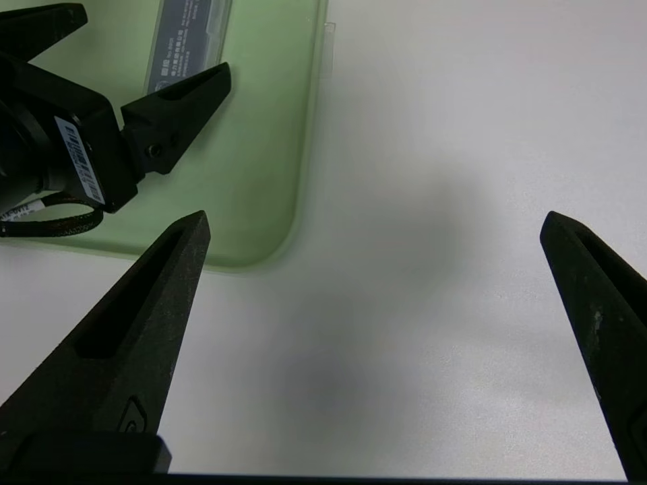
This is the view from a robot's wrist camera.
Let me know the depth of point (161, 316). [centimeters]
8.7 cm.
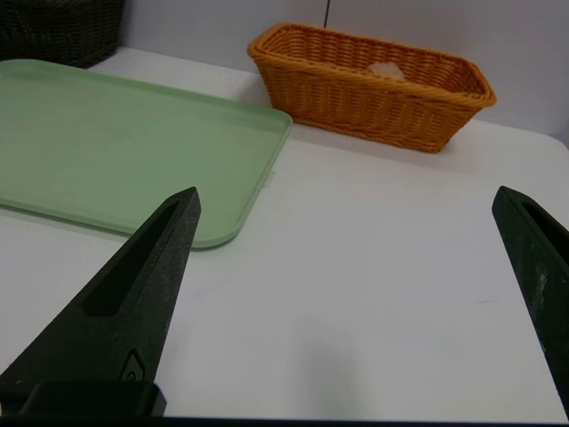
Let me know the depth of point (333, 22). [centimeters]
57.4 cm.
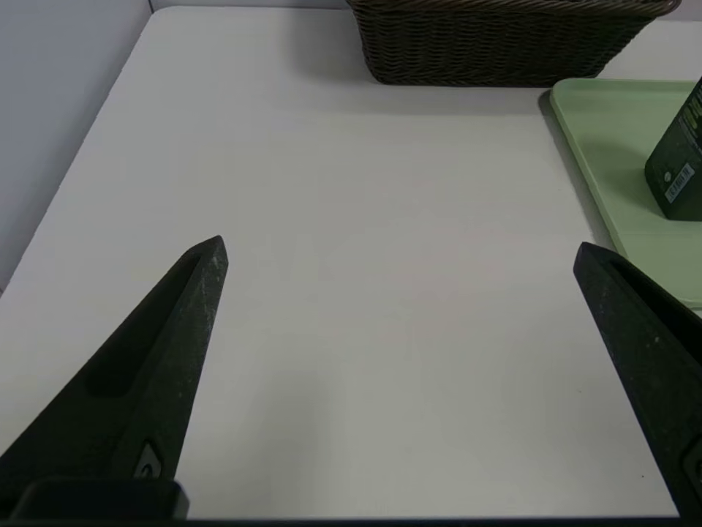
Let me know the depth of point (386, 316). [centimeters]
30.6 cm.
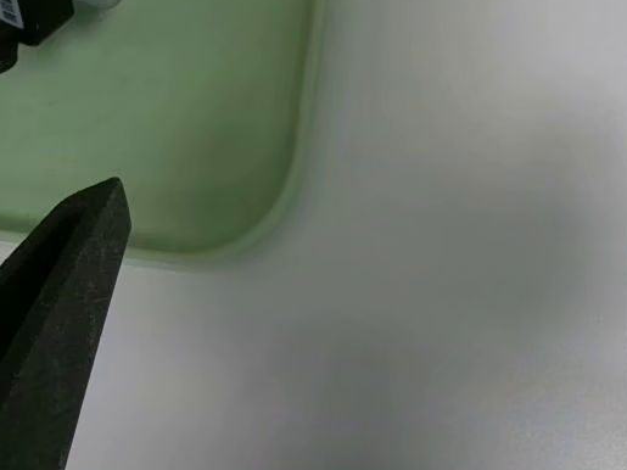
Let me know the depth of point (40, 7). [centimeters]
20.2 cm.
